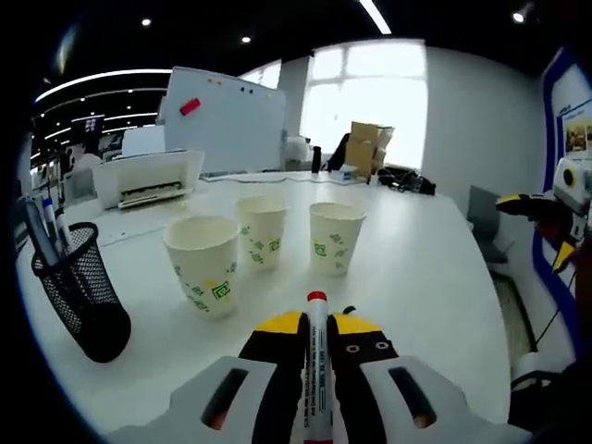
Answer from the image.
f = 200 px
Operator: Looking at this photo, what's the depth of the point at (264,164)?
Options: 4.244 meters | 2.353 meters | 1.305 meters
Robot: 1.305 meters
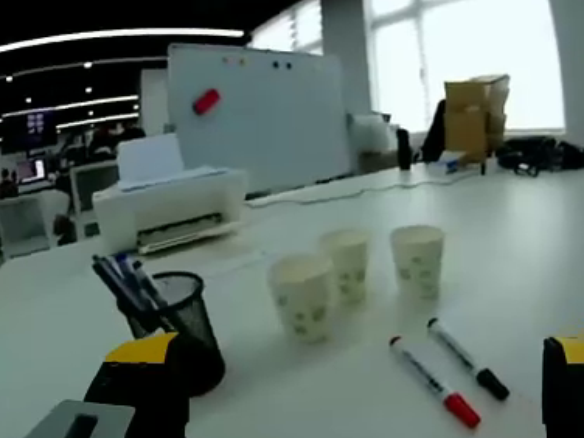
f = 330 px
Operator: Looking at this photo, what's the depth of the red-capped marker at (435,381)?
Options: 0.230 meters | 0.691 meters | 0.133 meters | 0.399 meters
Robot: 0.230 meters
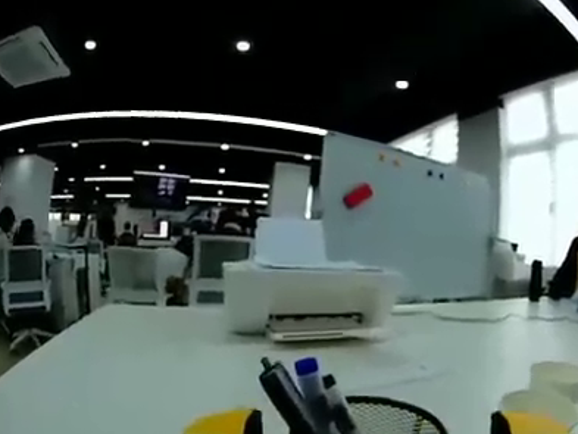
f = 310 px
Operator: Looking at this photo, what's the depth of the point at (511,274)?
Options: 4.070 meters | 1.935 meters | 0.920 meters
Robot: 1.935 meters
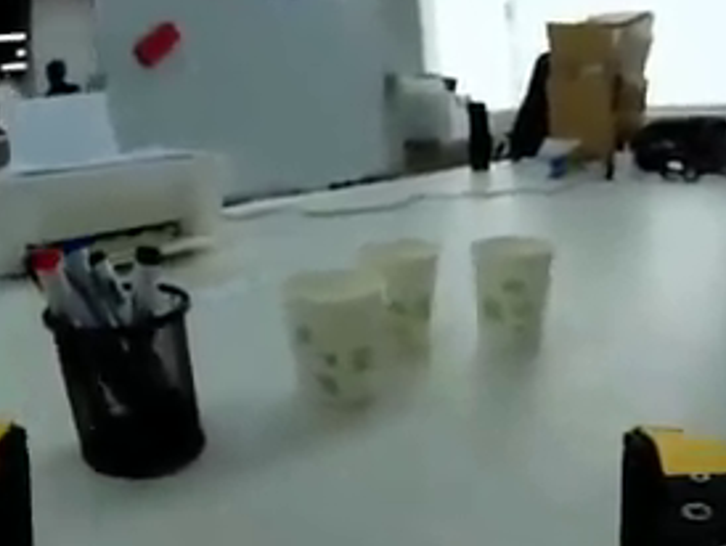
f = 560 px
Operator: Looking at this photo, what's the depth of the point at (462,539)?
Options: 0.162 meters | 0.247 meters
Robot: 0.247 meters
